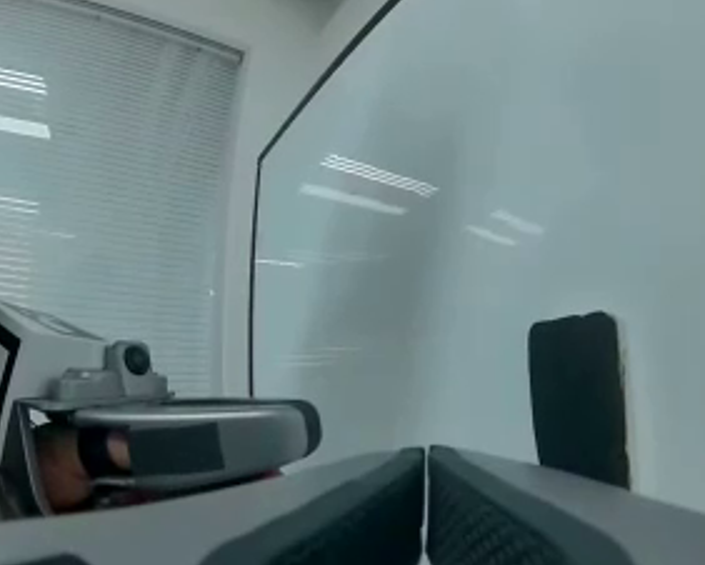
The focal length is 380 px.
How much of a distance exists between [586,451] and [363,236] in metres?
0.332

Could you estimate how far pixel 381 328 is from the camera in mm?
405

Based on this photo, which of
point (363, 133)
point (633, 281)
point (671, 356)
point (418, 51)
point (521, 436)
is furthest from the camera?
point (363, 133)

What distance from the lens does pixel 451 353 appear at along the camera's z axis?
31.2cm

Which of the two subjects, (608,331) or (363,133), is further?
(363,133)

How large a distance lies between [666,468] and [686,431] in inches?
1.01

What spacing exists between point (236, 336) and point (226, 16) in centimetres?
120.8

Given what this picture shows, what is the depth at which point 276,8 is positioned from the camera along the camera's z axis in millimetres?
1404

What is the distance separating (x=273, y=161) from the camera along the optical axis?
799 millimetres

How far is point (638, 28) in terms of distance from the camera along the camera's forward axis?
180 mm

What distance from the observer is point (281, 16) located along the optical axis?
1.412 m

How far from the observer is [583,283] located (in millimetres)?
214

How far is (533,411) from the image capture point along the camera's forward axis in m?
0.227

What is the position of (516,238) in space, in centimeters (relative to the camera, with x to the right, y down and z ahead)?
(12.2, -3.3, 26.4)

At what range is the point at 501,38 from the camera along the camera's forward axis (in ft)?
0.940

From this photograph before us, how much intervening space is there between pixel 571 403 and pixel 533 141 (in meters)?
0.194

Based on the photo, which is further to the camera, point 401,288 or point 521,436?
point 401,288

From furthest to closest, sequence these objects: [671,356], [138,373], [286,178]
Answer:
[286,178] > [138,373] > [671,356]

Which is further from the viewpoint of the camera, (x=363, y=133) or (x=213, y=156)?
(x=213, y=156)

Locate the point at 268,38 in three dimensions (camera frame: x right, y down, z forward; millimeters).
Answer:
(-368, -971, 1369)

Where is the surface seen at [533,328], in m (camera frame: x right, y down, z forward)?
(0.122, 0.033, 0.236)

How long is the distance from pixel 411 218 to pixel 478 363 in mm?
165

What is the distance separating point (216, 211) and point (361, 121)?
84.3cm
